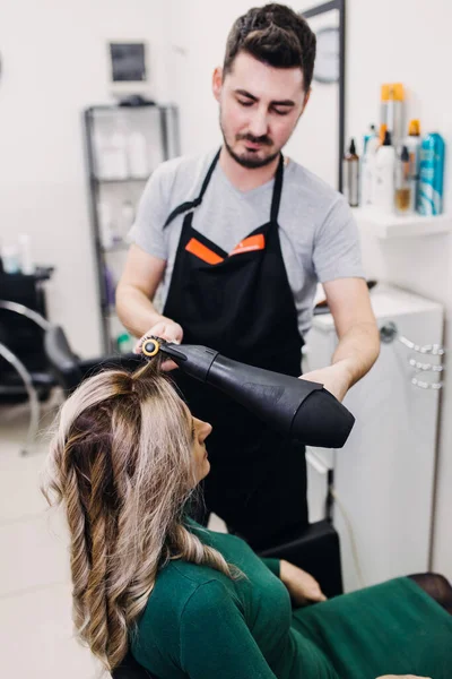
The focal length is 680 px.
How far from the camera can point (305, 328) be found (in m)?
1.53

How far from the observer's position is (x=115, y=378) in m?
1.07

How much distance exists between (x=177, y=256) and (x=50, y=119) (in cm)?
271

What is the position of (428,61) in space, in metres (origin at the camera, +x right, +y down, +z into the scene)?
(0.53, -0.73, 1.77)

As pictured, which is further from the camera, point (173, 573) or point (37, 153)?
point (37, 153)

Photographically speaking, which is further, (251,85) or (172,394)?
(251,85)

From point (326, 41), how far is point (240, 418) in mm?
1397

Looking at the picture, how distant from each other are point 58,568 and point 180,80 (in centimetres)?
263

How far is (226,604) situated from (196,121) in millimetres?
2959

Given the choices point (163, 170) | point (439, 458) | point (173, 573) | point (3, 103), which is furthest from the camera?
point (3, 103)

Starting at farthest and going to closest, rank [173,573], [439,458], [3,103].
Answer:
[3,103] > [439,458] > [173,573]

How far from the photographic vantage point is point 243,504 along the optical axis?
4.91 feet

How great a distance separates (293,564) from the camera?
1.58m

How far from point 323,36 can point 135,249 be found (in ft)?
3.66

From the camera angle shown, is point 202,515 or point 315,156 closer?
point 202,515

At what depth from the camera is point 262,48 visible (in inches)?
49.1

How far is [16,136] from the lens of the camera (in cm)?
377

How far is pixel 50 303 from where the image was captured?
13.4ft

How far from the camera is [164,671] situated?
1.03m

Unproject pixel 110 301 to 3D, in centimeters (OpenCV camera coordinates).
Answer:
(-70, -23, 406)

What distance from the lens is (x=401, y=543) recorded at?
2.05 m

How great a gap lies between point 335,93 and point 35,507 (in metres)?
2.00

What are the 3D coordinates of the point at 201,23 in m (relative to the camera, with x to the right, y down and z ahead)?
(-0.11, -1.48, 3.17)
